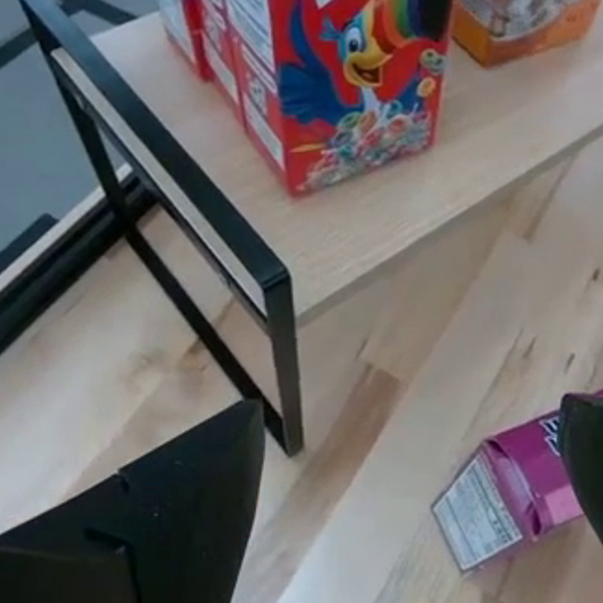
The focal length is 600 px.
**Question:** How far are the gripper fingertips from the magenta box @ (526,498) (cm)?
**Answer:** 14.1 centimetres.

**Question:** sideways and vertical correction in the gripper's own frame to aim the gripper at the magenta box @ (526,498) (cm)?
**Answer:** 5.5 centimetres right, 8.7 centimetres down.

